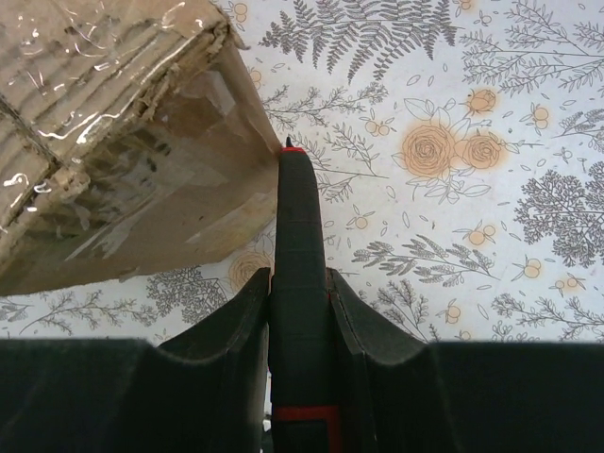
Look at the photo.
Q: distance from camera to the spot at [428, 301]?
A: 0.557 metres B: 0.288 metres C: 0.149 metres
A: B
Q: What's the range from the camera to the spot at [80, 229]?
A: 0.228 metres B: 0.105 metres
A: B
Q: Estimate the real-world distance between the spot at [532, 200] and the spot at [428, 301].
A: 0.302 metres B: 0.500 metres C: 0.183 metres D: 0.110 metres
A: D
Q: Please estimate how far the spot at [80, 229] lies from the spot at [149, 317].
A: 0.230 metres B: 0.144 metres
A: A
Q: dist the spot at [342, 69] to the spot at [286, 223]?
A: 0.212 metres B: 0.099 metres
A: A
